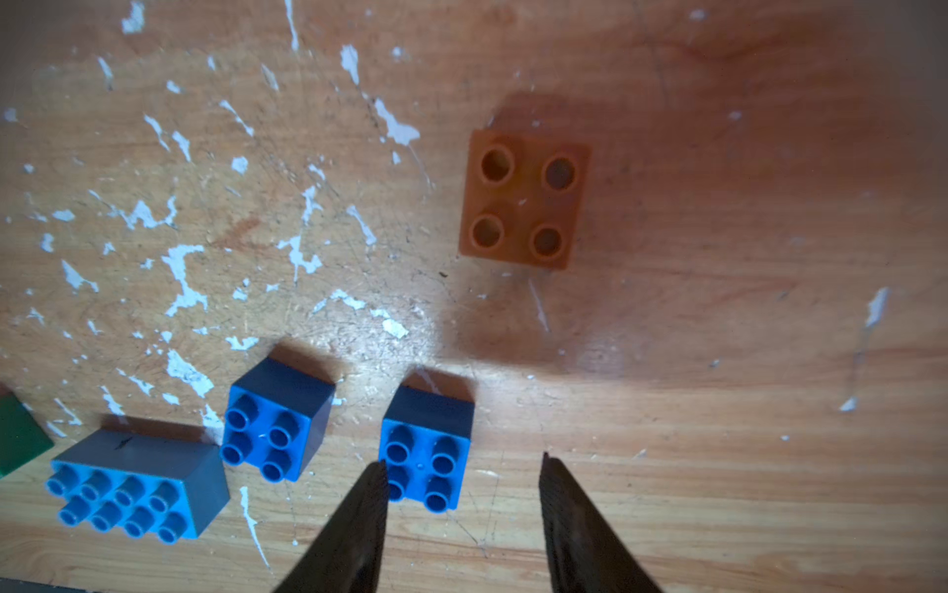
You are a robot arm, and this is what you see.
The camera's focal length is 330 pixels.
Prompt: how far left right up down to get on the brown brick
(Unit: cm)
Response: Right: 1.5 cm, up: 6.9 cm.

Prompt: How far ahead of your fingertips is the brown brick, counting only the way the gripper faces, in cm?
Response: Approximately 2.7 cm.

